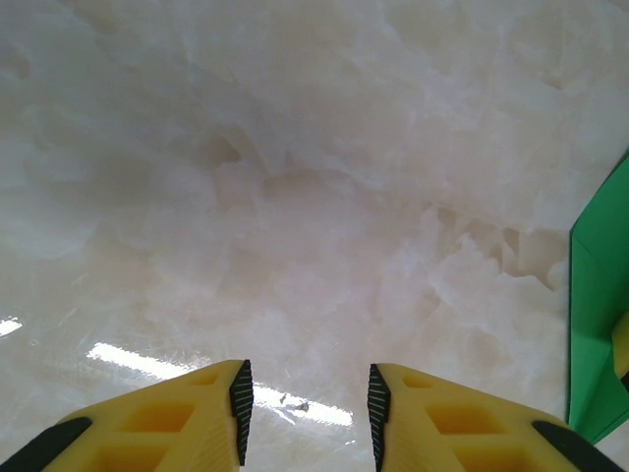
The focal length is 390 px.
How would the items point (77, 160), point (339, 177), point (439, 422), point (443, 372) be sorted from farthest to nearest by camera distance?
point (443, 372)
point (339, 177)
point (77, 160)
point (439, 422)

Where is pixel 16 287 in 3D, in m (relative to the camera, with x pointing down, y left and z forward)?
(0.016, 0.098, 0.128)

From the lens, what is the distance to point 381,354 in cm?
17.0

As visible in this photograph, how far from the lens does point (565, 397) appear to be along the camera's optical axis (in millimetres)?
207

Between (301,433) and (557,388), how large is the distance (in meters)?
0.141

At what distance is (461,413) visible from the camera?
0.072 m

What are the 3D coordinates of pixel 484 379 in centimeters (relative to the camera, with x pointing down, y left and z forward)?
(6.9, -8.7, 18.9)

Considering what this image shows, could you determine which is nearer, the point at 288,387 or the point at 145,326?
the point at 145,326

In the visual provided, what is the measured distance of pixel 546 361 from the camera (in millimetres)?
198

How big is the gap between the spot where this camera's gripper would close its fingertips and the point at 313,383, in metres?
0.075

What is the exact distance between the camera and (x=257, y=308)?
0.497 feet

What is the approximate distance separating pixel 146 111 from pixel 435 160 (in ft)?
0.367

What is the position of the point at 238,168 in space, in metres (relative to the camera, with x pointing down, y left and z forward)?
(-0.026, 0.025, 0.140)

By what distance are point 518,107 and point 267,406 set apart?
166mm

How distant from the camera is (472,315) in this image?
0.179 m

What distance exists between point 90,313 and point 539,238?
7.62 inches

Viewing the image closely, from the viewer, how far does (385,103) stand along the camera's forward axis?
5.90 inches

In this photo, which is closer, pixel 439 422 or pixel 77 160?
pixel 439 422

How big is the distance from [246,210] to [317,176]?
30 mm

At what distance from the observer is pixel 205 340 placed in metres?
0.148

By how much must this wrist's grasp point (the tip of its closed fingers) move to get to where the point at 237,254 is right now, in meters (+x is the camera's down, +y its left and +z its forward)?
(-0.029, 0.027, 0.052)

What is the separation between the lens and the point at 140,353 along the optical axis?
0.143 metres

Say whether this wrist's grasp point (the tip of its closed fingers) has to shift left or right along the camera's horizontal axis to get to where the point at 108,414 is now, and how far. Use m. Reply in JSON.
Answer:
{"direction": "left", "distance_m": 0.035}

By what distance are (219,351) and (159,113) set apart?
9.0cm

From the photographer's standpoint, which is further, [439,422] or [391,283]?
[391,283]

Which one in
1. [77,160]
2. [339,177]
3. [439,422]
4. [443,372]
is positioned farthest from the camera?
[443,372]

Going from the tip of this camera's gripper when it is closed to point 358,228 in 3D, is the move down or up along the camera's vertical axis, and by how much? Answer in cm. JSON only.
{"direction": "up", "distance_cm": 3.9}
